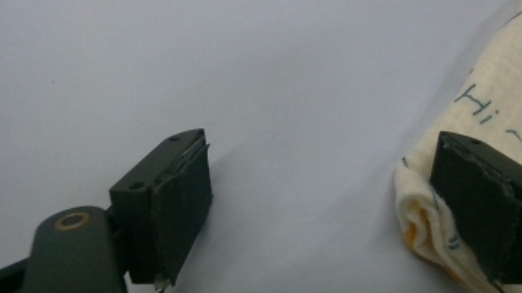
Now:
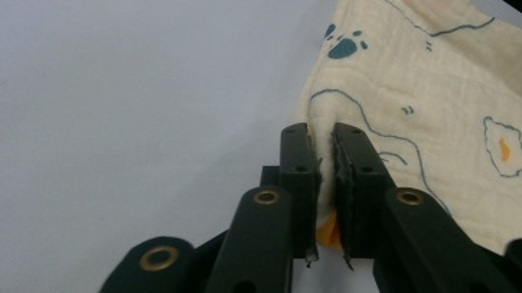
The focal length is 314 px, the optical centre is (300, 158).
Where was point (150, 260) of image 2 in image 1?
on the gripper
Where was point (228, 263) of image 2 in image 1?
on the gripper
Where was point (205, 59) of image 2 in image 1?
out of view
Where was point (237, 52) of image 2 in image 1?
out of view
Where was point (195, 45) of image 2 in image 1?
out of view
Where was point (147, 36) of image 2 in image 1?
out of view
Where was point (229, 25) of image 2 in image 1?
out of view
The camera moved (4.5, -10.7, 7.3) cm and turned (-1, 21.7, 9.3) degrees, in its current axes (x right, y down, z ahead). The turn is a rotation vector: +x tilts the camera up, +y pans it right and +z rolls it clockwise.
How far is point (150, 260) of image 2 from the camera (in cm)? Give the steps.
Same point in image 1: it moves with the camera, so can't triangulate
Estimated depth ≈ 6.0 cm
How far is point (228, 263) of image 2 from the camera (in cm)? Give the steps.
Same point in image 1: it moves with the camera, so can't triangulate
Estimated depth ≈ 5.7 cm
